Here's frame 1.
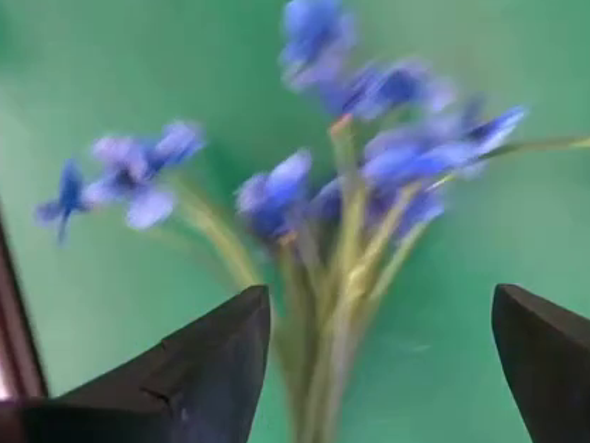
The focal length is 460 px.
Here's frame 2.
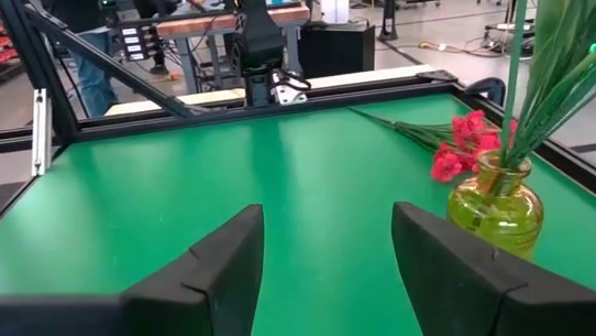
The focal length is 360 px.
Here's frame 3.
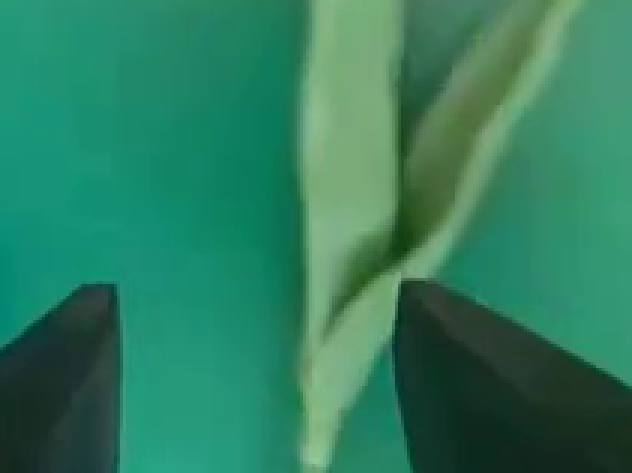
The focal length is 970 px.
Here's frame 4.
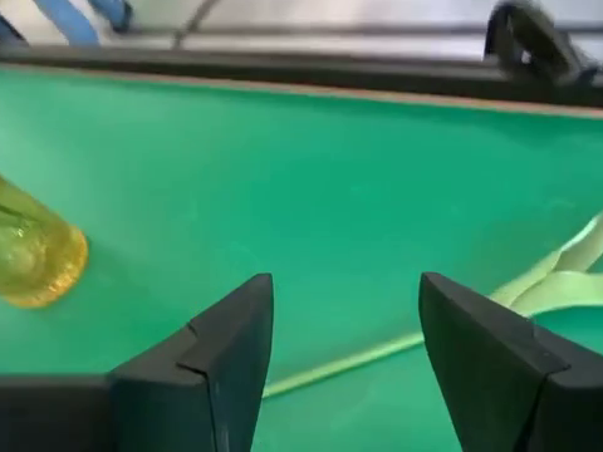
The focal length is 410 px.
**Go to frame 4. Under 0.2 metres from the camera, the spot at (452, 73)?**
No.

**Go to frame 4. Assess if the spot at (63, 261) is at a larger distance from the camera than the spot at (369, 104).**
No.

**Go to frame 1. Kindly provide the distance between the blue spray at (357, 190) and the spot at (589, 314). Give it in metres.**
0.118 metres.

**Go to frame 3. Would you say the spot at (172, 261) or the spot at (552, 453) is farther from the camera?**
The spot at (172, 261).

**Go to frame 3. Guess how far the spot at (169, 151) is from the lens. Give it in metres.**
0.183 metres.

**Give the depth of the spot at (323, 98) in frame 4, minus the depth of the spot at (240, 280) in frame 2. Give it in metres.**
0.236 metres.

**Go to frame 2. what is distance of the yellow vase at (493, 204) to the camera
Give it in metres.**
0.250 metres.

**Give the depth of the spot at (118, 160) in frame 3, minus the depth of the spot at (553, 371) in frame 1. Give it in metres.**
0.104 metres.

